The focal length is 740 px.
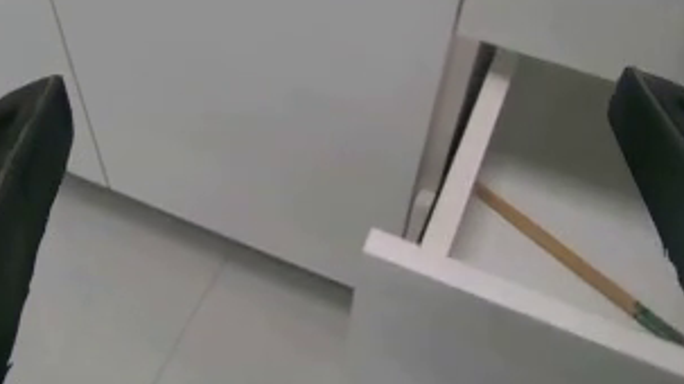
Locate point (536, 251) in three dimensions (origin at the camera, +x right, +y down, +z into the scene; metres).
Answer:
(0.157, 0.047, 0.618)

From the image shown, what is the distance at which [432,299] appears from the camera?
17.64 inches

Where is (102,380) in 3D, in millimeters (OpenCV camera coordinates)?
(-275, 214, 844)

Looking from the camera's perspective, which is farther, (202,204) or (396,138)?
(202,204)

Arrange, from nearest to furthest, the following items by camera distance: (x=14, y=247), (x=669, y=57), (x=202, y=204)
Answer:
1. (x=14, y=247)
2. (x=669, y=57)
3. (x=202, y=204)

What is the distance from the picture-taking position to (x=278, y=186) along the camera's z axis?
2.347ft

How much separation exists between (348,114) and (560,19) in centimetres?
19.6

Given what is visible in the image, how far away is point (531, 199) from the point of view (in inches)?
25.38

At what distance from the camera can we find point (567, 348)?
43.2cm

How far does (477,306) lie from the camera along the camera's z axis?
43.5 centimetres

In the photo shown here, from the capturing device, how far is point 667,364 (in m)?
0.411

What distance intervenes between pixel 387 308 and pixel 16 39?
0.472 meters

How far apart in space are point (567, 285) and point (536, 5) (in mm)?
242

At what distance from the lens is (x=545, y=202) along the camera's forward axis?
643 mm

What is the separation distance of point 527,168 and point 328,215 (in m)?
0.192

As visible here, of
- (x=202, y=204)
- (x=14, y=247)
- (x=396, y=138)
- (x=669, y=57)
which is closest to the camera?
(x=14, y=247)

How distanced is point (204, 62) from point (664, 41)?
13.97 inches

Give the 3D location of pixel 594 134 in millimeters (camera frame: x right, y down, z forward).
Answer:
(232, -55, 692)

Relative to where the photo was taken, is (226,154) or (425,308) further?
(226,154)

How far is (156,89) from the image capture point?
671 millimetres

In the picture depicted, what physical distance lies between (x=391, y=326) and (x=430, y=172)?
0.171 meters

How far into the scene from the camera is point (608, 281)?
59.9 centimetres

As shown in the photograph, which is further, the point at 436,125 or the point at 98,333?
the point at 98,333
